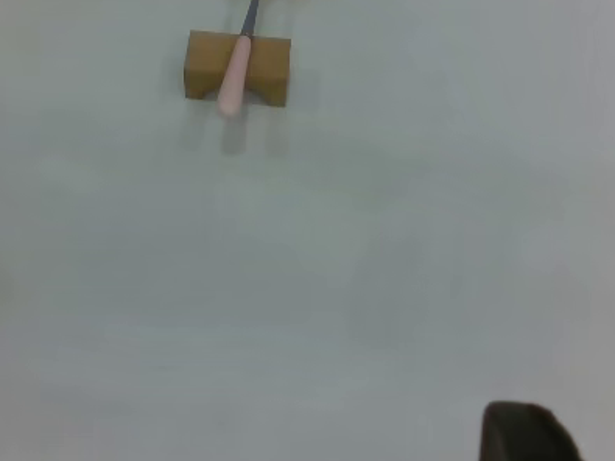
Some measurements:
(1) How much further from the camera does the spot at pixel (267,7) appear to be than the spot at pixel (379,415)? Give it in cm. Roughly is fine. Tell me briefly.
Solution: 12 cm more distance.
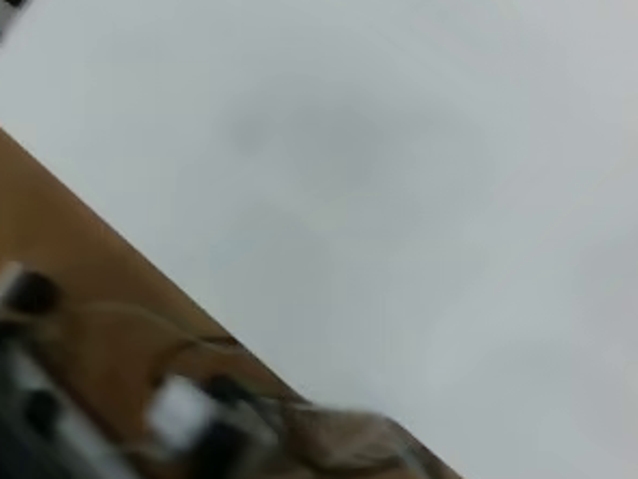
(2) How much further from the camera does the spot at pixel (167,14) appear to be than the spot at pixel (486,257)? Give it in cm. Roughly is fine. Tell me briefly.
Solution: 16 cm more distance.
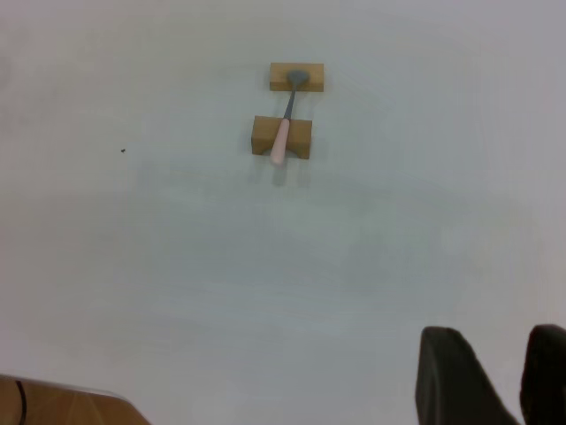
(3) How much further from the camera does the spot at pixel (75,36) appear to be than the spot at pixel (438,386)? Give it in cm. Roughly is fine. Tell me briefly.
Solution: 55 cm more distance.
